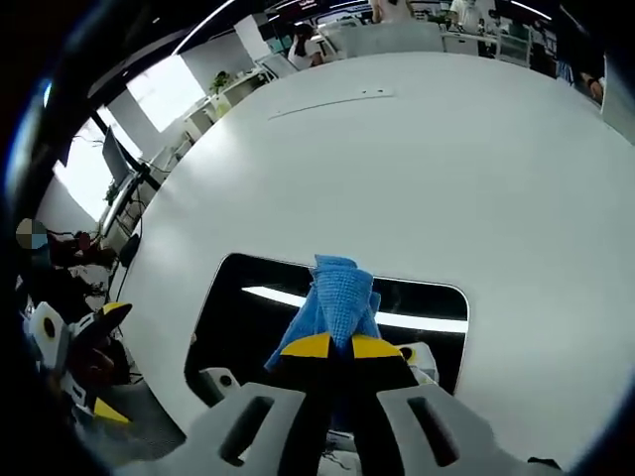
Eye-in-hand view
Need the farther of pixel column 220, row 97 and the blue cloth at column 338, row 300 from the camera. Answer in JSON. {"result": "pixel column 220, row 97"}
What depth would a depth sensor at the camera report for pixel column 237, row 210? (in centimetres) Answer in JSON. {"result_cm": 25.1}
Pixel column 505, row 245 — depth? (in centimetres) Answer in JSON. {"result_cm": 12.1}
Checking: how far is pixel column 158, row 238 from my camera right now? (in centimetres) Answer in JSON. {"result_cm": 32.6}
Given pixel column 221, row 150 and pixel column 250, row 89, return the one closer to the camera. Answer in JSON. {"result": "pixel column 221, row 150"}
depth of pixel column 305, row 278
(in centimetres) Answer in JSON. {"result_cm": 16.3}
